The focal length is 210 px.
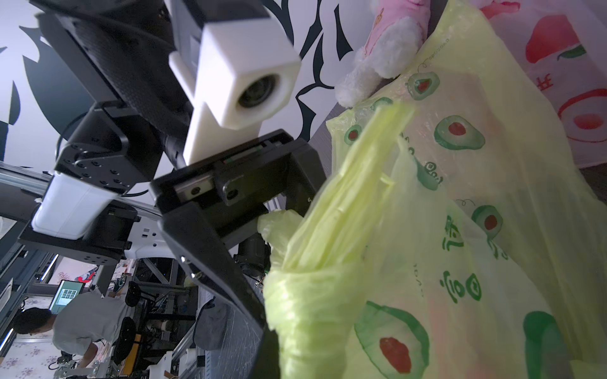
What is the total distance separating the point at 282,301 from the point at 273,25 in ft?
0.304

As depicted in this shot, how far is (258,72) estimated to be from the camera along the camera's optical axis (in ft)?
0.234

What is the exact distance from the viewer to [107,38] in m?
0.119

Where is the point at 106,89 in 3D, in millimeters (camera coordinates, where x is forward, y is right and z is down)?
(149, -130, -67)

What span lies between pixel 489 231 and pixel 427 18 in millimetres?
367

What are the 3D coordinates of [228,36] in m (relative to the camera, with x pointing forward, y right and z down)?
(0.069, -0.021, -0.047)

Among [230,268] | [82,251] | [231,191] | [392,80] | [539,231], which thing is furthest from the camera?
[392,80]

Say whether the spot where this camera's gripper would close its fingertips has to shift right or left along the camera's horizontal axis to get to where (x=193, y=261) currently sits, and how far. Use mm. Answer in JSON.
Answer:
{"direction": "left", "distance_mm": 54}

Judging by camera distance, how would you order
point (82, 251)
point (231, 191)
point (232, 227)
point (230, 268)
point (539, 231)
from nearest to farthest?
point (230, 268) < point (231, 191) < point (232, 227) < point (539, 231) < point (82, 251)

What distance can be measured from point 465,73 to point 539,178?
153 mm

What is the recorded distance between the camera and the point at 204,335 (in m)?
0.712

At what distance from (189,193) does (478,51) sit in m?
0.365

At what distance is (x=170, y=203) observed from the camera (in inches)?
4.83

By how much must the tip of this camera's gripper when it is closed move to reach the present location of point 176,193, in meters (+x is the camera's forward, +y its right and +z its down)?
(0.028, -0.067, -0.050)

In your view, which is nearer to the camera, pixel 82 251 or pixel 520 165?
pixel 520 165

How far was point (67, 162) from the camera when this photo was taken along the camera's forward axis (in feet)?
0.651

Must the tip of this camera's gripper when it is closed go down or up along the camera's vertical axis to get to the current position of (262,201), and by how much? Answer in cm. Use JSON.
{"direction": "up", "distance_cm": 4.3}

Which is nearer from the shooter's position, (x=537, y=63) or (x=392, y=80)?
(x=537, y=63)

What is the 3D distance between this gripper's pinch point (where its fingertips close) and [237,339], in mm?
635

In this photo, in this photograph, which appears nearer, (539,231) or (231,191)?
(231,191)

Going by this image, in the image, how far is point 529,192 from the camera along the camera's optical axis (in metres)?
0.221

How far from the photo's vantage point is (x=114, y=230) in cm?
35.4

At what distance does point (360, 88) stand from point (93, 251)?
21.06 inches

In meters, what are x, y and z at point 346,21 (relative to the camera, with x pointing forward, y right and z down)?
(0.554, 0.141, -0.414)

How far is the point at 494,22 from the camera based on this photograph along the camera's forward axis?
0.913 feet

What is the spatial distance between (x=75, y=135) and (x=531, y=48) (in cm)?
48.0

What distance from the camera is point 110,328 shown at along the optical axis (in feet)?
5.874
